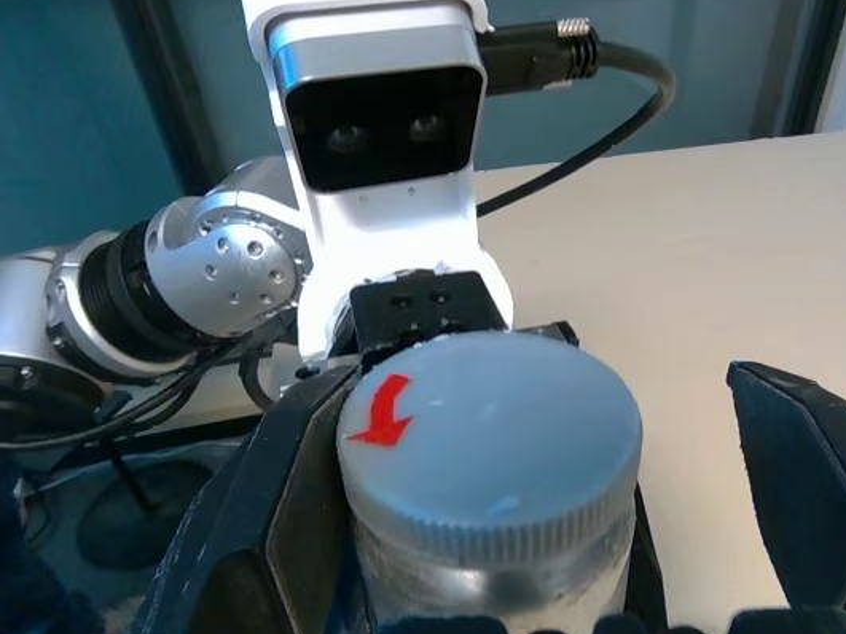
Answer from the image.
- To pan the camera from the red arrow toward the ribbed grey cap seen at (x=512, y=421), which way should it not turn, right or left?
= left
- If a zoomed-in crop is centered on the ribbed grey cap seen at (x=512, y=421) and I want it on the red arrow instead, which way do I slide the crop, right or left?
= left
